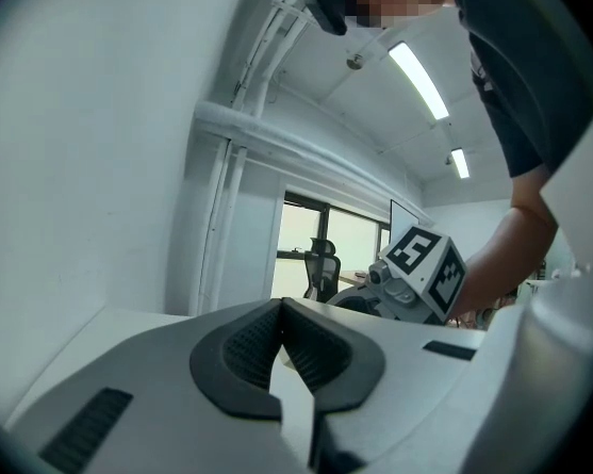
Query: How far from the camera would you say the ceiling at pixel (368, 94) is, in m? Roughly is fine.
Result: Looks like 1.68 m.
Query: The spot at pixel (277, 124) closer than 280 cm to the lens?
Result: Yes
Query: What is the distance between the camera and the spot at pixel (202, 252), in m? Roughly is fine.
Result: About 1.23 m from the camera.
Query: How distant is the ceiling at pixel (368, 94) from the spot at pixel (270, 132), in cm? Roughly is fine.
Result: Looks like 171 cm.
